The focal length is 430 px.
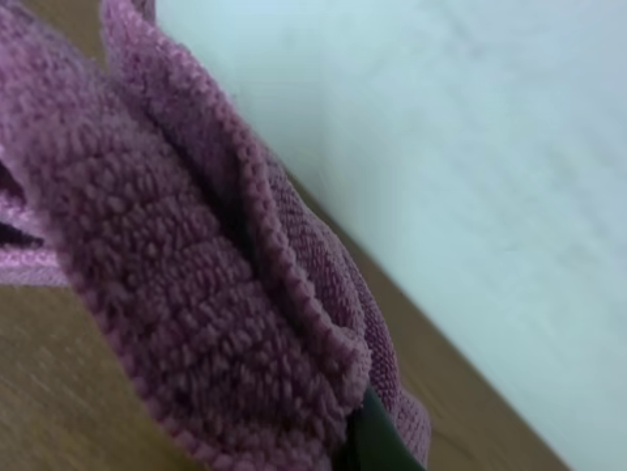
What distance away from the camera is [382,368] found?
0.114 meters

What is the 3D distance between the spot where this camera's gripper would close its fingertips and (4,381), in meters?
0.170

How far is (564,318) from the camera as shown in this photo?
297mm

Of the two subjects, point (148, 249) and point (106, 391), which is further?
point (106, 391)

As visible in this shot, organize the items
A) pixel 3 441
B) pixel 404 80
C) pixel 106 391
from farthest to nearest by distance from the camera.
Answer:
pixel 404 80 → pixel 106 391 → pixel 3 441

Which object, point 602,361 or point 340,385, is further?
point 602,361

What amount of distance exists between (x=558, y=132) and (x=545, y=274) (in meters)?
0.105

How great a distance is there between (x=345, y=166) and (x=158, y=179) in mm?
230

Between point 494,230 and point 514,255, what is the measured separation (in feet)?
0.078

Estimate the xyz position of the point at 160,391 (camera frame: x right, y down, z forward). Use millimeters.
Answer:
(-21, 21, 57)

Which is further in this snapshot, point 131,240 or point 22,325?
point 22,325

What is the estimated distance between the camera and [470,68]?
213 millimetres

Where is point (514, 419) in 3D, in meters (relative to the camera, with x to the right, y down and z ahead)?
(0.177, 0.162, 0.367)

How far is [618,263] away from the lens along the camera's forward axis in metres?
0.249

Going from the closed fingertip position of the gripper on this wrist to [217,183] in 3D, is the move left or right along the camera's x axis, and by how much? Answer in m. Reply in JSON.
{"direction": "left", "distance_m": 0.018}

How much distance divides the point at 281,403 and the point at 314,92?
0.751 ft

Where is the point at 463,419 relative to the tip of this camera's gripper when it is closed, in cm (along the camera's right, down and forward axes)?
(11.8, 11.2, 23.7)

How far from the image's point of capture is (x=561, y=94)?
0.664ft

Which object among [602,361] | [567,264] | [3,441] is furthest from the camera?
[602,361]

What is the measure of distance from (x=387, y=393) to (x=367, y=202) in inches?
7.97

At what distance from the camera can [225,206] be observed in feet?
0.253

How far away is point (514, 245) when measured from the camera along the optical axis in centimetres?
27.4

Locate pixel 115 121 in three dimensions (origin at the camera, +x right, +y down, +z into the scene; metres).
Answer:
(-0.031, -0.018, 0.067)

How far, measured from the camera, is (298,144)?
29.6 cm

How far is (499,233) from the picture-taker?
0.272 metres

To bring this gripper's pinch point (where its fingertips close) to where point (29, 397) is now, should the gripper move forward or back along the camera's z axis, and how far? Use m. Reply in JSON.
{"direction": "forward", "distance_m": 0.097}

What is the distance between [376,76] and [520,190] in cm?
10.7
